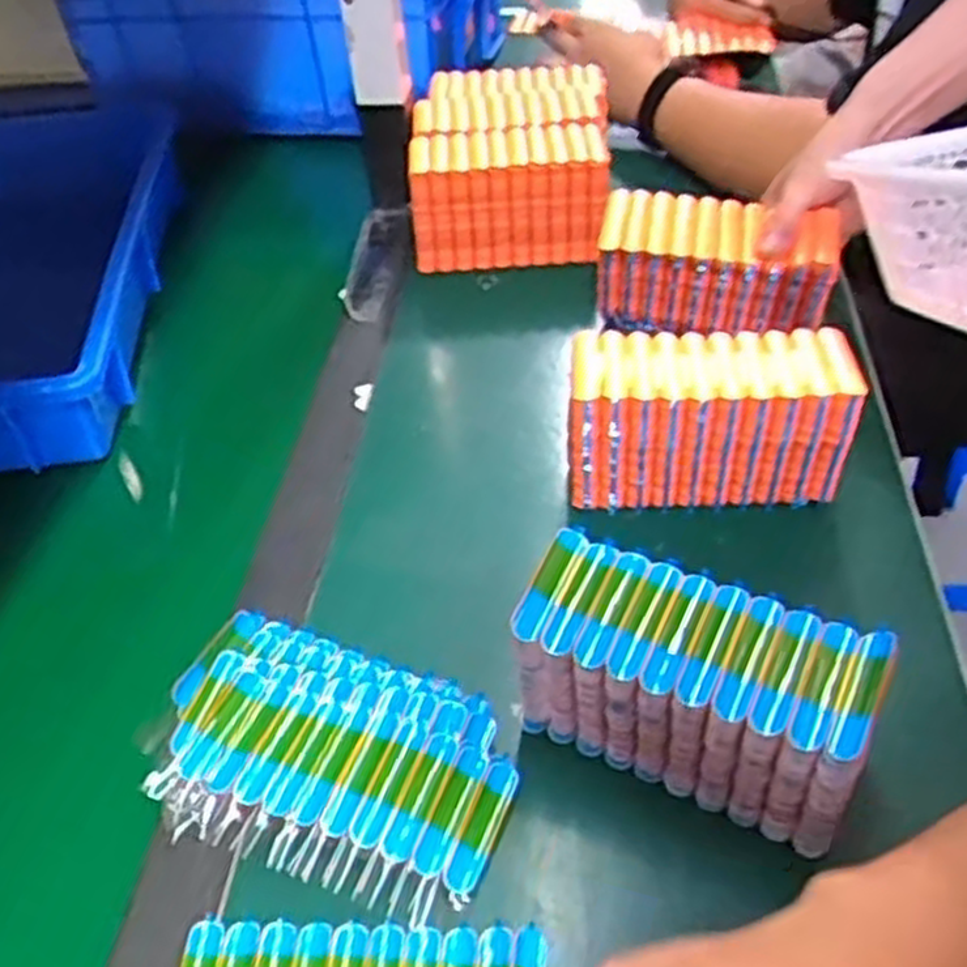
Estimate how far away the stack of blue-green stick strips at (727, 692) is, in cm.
45.8
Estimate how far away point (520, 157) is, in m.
0.806
